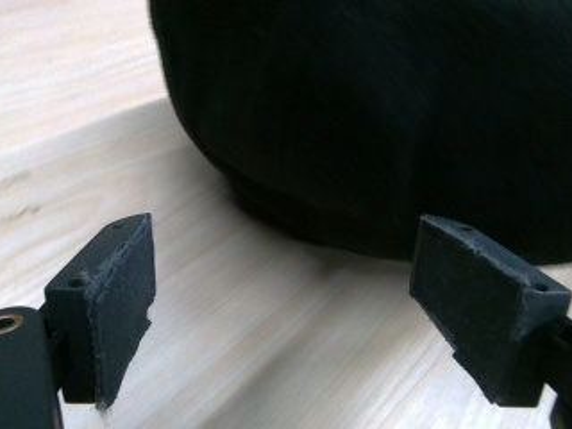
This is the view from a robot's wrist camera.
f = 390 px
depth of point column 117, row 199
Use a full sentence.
Seen from the camera, point column 117, row 199 lies at a depth of 0.21 meters.
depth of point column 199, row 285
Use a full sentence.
Seen from the camera, point column 199, row 285 lies at a depth of 0.18 meters.
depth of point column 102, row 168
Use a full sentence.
Seen from the camera, point column 102, row 168 lies at a depth of 0.22 meters.
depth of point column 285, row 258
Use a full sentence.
Seen from the camera, point column 285, row 258 lies at a depth of 0.21 meters.
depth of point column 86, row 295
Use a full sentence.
Seen from the camera, point column 86, row 295 lies at a depth of 0.06 meters.
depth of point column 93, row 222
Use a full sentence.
Seen from the camera, point column 93, row 222 lies at a depth of 0.19 meters.
